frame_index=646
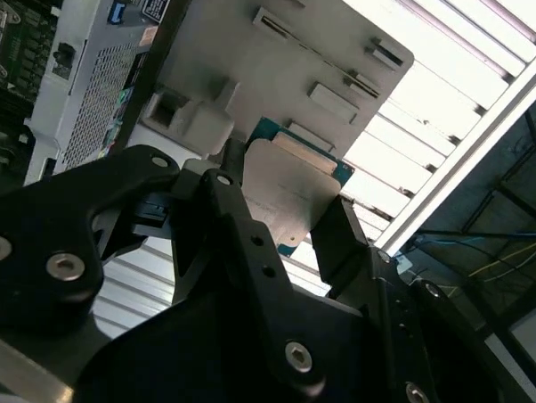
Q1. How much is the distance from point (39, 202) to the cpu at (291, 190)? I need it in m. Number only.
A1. 0.09

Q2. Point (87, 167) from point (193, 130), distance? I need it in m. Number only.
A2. 0.17

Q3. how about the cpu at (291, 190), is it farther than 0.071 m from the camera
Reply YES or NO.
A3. YES

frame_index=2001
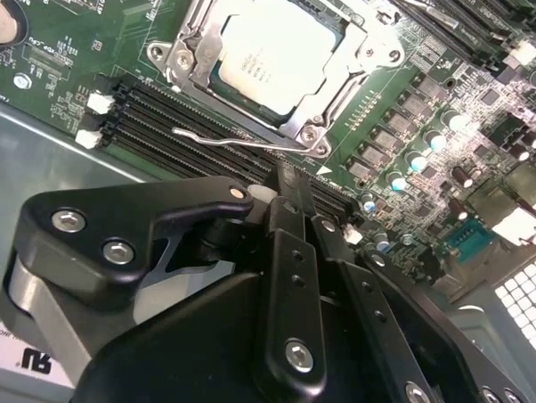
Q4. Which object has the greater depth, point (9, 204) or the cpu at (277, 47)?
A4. point (9, 204)

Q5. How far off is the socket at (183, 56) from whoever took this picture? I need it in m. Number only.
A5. 0.16

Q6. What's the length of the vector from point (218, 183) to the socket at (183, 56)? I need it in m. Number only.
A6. 0.08

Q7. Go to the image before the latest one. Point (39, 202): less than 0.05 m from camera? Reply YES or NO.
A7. NO

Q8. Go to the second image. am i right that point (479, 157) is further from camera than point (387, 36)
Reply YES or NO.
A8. YES

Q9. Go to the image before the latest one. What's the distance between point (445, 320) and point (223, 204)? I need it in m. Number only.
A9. 0.07

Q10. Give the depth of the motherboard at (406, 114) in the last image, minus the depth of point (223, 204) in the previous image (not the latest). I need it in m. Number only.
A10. 0.08

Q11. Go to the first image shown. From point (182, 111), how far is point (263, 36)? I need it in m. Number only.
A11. 0.11

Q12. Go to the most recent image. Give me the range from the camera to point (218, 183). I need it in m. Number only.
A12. 0.11

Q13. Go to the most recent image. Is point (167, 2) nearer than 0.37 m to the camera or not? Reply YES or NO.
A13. YES

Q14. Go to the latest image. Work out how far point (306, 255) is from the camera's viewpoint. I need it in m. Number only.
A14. 0.09

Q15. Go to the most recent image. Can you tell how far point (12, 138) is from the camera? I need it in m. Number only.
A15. 0.18

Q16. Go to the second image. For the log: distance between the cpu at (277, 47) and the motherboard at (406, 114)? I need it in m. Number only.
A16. 0.07

